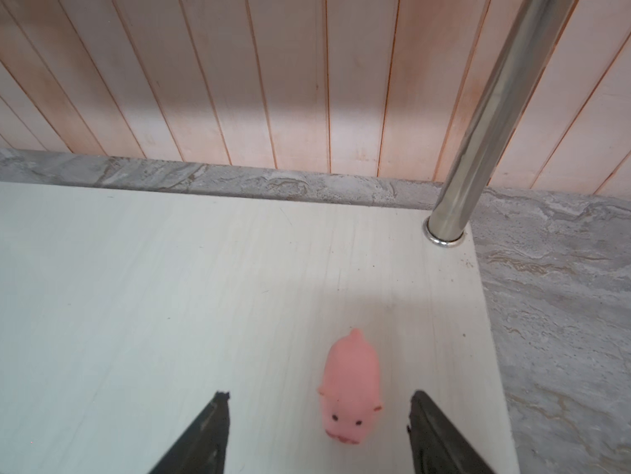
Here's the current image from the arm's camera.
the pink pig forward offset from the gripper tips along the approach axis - 3.6 cm
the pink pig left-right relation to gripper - right
